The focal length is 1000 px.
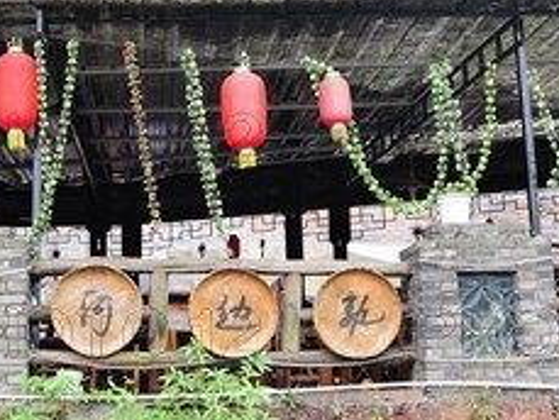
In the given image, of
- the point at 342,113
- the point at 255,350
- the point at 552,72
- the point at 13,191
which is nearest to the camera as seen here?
the point at 255,350

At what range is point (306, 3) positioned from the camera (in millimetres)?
6278

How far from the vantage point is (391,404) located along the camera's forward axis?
548 centimetres

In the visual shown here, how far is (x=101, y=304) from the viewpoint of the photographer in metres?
5.35

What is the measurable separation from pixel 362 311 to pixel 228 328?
2.51 ft

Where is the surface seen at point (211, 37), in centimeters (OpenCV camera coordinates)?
(-49, -121, 701)

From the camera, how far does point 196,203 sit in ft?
37.9

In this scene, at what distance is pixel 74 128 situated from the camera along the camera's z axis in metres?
9.01

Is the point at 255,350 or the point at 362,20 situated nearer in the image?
the point at 255,350

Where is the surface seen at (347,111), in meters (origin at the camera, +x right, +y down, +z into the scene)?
(0.45, -0.66, 6.74)

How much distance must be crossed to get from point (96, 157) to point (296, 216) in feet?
8.88

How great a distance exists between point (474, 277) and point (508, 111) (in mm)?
4490

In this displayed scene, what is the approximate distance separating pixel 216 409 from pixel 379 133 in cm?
569

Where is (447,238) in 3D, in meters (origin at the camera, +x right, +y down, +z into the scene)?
(0.95, 0.16, 5.83)

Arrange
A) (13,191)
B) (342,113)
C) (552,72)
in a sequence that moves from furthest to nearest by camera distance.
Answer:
(13,191)
(552,72)
(342,113)

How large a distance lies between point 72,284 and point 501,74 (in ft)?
14.8

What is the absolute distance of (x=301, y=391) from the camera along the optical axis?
5.45 m

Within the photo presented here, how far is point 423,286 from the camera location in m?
5.75

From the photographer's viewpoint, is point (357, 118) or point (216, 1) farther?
point (357, 118)

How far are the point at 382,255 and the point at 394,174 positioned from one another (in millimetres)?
3609

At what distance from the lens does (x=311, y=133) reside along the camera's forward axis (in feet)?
34.1

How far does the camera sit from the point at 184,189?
11.5 metres

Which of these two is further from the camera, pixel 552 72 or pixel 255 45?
pixel 552 72
